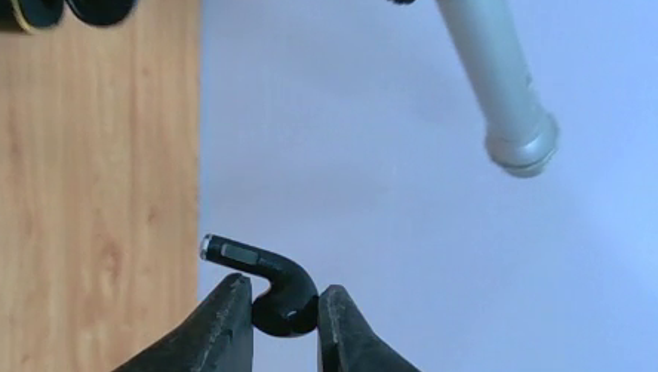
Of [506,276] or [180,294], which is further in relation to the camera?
[180,294]

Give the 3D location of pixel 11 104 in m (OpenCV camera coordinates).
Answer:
(-0.250, -0.064, 0.492)

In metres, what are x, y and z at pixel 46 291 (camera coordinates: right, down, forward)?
(-0.245, 0.091, 0.539)

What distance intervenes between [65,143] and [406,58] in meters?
0.33

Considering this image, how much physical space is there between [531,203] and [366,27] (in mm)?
240

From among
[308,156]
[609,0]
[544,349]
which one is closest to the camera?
[609,0]

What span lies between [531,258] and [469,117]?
15.0 cm

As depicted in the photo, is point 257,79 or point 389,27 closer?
point 389,27

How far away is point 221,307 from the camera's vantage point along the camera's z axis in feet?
0.39

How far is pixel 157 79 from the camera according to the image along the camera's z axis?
2.162 feet

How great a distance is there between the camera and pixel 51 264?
0.54 meters

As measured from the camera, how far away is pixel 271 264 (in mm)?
143

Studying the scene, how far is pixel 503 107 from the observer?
0.38 m

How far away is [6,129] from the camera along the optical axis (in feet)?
1.61

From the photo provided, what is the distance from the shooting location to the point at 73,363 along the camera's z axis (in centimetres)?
57.7

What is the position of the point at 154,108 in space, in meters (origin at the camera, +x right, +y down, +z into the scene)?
(-0.181, -0.080, 0.660)

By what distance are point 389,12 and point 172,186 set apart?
295 mm

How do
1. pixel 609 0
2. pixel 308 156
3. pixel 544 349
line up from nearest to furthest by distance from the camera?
pixel 609 0 < pixel 544 349 < pixel 308 156

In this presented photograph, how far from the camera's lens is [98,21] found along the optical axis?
17.1 cm

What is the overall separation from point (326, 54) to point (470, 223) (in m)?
0.23

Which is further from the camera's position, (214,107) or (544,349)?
(214,107)

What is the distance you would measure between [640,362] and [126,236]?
51.1 centimetres

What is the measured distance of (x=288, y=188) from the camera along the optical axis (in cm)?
71.0
